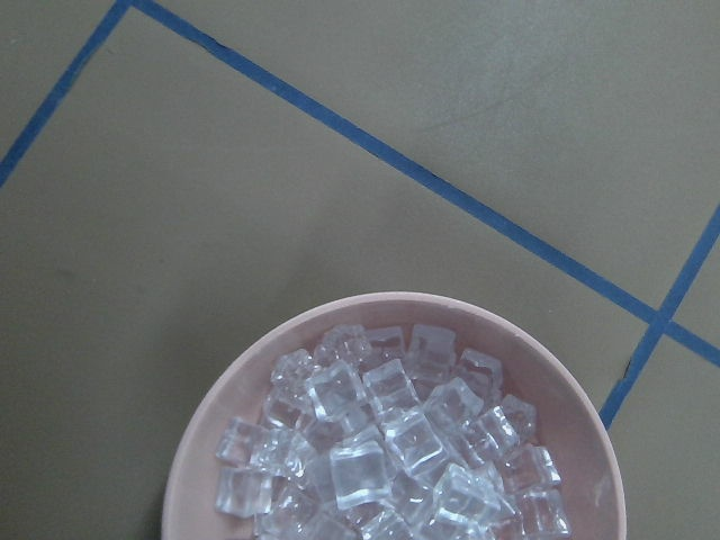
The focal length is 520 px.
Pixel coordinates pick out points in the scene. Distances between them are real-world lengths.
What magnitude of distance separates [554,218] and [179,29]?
27.3 cm

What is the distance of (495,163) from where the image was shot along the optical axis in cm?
33.8

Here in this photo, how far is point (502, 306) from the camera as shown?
1.091ft

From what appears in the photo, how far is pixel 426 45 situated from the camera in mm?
342

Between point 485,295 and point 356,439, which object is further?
point 485,295

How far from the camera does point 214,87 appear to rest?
337mm

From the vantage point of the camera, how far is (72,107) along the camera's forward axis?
33.4cm

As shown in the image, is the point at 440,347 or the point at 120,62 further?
the point at 120,62

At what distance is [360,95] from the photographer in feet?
1.11

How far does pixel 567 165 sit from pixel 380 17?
15.7 cm

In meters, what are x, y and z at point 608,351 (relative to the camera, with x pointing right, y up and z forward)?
(0.158, -0.053, 0.333)

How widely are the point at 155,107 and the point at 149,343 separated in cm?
15.1

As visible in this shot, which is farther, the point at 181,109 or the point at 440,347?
the point at 181,109

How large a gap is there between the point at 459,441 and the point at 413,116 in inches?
7.94

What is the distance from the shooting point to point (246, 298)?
32.9 centimetres

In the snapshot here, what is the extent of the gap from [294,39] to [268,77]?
0.03 meters

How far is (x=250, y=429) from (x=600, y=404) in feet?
0.71

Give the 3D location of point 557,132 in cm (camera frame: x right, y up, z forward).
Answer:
(12.8, 8.9, 34.1)

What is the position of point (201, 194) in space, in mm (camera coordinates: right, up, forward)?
(-102, 48, 332)

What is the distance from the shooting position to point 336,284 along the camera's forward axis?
1.085 feet

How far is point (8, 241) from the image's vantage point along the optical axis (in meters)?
0.33
